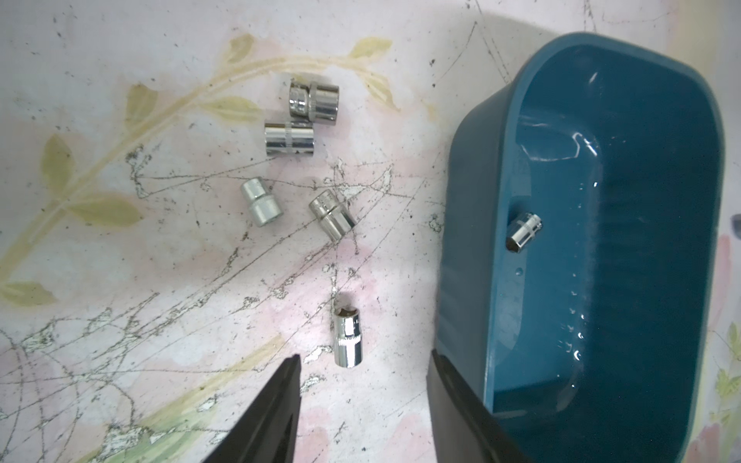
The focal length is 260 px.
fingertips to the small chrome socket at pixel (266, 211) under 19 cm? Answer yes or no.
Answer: yes
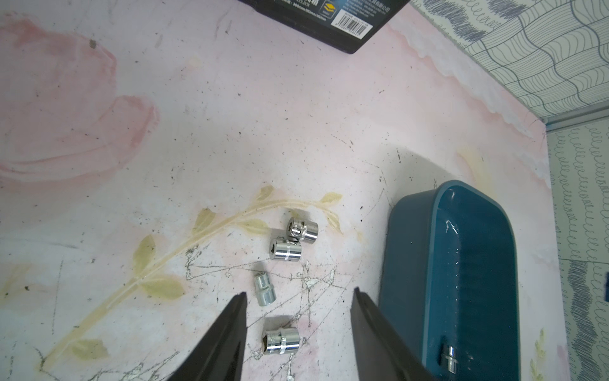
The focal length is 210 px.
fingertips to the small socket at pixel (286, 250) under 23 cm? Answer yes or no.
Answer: yes
